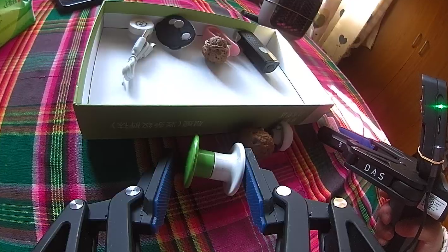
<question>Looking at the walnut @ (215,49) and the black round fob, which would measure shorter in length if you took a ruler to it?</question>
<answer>the walnut</answer>
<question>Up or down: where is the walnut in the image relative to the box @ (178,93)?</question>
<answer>up</answer>
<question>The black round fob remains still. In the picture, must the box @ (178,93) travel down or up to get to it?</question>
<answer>up</answer>
